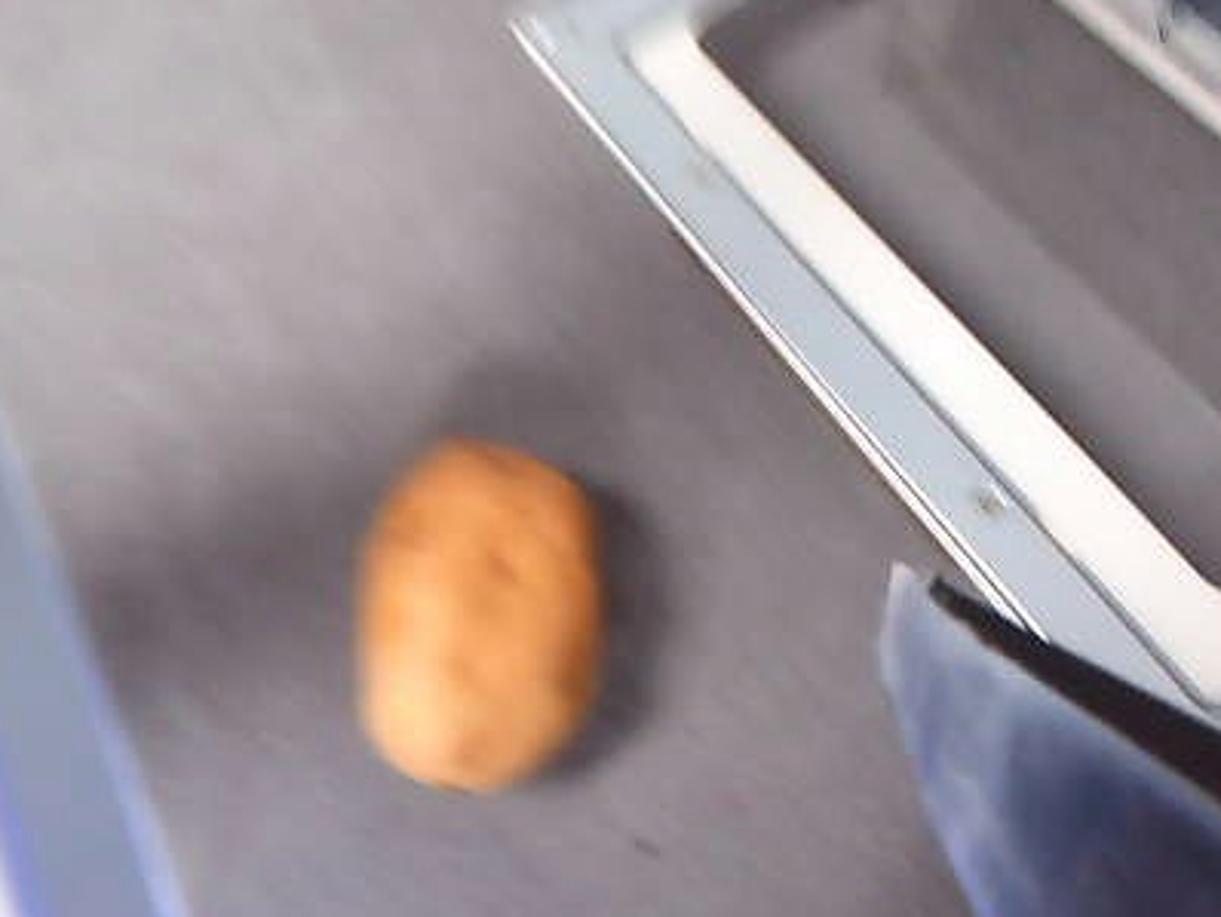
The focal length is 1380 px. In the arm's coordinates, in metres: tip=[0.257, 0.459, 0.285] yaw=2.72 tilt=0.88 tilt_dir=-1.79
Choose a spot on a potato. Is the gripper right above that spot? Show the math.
Potato: pixel (480, 614)
Spot straight below the gripper: (659, 898)
Gap right in the image ≈ -0.037 m
Gap up in the image ≈ 0.061 m
Image right, in the arm's axes = (cos(yaw), sin(yaw)) = (cos(2.72), sin(2.72)) = (-0.912, 0.409)
Image up, in the arm's axes = (-sin(yaw), cos(yaw)) = (-0.409, -0.912)
Move = gap right × image right + gap up × image up = -0.037 × (-0.912, 0.409) + 0.061 × (-0.409, -0.912) = (0.009, -0.071) m
Target = tip + move = (0.257, 0.459) + (0.009, -0.071) = (0.266, 0.388) m
Length of the move = √(0.009² + (-0.071)²) = 0.072 m
Lined up (within 0.02 m)? 0.072 ≥ 0.02, so no
